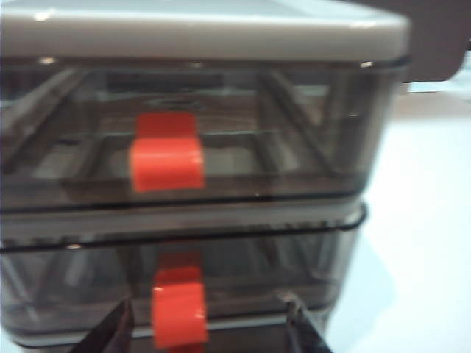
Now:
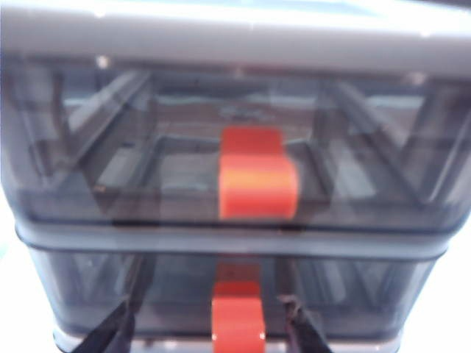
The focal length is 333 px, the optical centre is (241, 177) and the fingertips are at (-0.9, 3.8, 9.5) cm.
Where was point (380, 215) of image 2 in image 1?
[293, 184]
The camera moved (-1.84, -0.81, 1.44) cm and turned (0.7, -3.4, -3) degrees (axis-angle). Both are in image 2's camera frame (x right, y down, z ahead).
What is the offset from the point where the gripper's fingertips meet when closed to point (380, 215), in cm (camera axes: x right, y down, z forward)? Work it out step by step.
Same point in image 1: (293, 184)
Lens distortion: small
Without the rotation = (293, 184) rotated by (-0.7, 3.4, 3) degrees = (313, 191)
Shift in x = 313 − 380 = -67 px
Pixels from centre = 313 − 241 = 72 px
Depth = (focal length × move right − pixels from centre × move ahead) / shift = (333 × (-1.84) − 72 × 1.44) / (-67) = (-612.72 − 103.68) / (-67) = -716.4 / (-67) = 10.7 cm
Right of the camera = (x − centre x) × depth / focal length = (380 − 241) × 10.7 / 333 = 4.5 cm
Down from the camera = (y − centre y) × depth / focal length = (215 − 177) × 10.7 / 333 = 1.2 cm
Offset = (right, down, depth) − fingertips = (4.5, 1.2, 10.7) − (-0.9, 3.8, 9.5) = (5.4, -2.6, 1.2) cm
Would closing now pinch that exact spot? no
